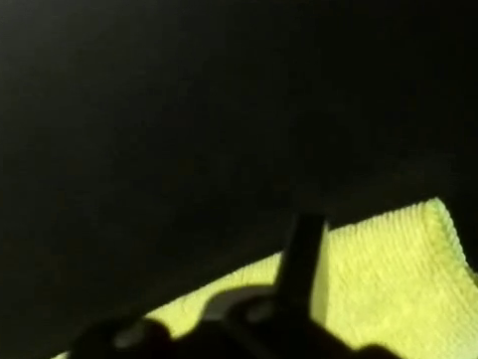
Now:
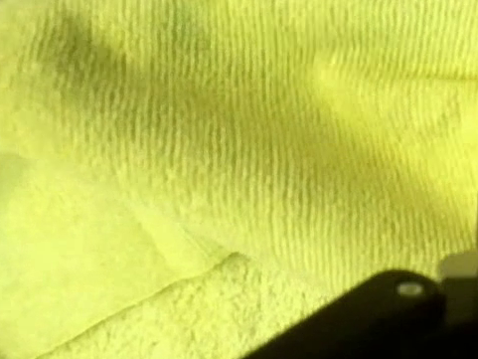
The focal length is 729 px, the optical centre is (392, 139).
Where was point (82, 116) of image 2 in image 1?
out of view
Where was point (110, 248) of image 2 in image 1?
out of view
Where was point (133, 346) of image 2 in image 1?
out of view
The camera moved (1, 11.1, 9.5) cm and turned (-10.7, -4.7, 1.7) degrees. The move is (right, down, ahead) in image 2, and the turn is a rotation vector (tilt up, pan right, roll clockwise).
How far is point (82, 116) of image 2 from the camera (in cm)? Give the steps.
In image 1: out of view, so can't triangulate
Depth by eye ≈ 19.1 cm
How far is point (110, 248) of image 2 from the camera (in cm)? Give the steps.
In image 1: out of view, so can't triangulate
Depth by eye ≈ 22.7 cm
